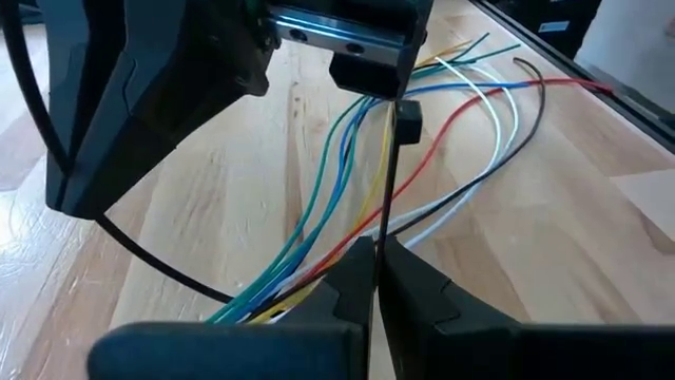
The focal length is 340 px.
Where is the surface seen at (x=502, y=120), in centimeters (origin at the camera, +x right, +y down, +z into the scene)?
(11.7, -5.2, 24.6)

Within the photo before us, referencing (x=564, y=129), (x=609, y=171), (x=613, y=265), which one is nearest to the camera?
(x=613, y=265)

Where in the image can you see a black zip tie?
(390, 181)

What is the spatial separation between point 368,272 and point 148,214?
0.165 m

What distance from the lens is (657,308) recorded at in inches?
5.70

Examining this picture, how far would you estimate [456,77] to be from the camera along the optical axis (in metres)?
0.294

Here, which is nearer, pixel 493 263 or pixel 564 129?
pixel 493 263

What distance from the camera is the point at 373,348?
0.457 feet

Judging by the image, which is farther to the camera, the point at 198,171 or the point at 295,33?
the point at 198,171

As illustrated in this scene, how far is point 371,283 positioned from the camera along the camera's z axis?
0.074 m

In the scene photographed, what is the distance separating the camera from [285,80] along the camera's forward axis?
30.2cm

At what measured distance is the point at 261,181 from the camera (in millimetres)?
211

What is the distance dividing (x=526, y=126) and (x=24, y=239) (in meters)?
0.319

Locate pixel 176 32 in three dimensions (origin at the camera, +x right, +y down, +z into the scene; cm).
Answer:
(-5.0, -4.9, 10.3)

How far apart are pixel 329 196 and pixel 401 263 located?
0.119 m

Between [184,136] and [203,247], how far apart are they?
0.221ft

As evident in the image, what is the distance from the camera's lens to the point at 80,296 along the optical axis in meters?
0.160

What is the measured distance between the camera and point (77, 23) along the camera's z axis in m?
0.108
